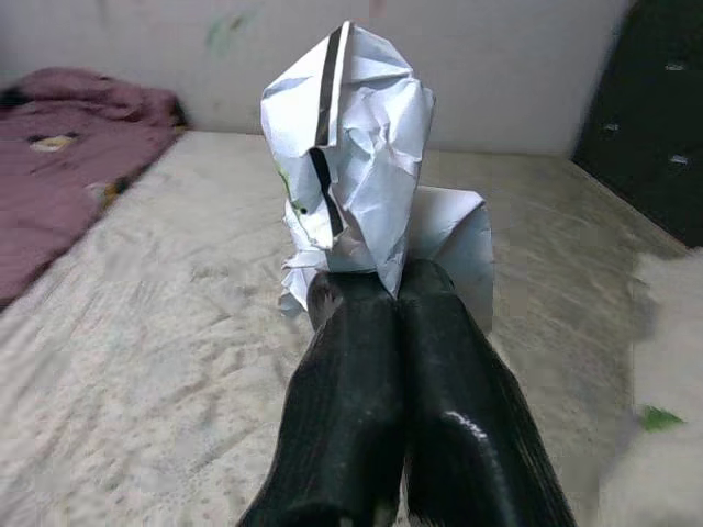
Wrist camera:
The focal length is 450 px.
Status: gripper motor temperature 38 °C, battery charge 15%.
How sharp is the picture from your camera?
The picture is rather soft, with smeared detail, especially on the floor surface.
Give me the depth of the surface at (618,326). Round it.
76 centimeters
Which would the camera see as farther away: the crumpled paper at (353,177) or the surface at (151,292)?
the surface at (151,292)
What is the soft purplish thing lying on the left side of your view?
It looks like a piece of purplish fabric, such as a blanket or cloth.
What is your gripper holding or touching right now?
My gripper's black fingers appear to be holding a crumpled piece of white paper with black stripes.
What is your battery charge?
15%
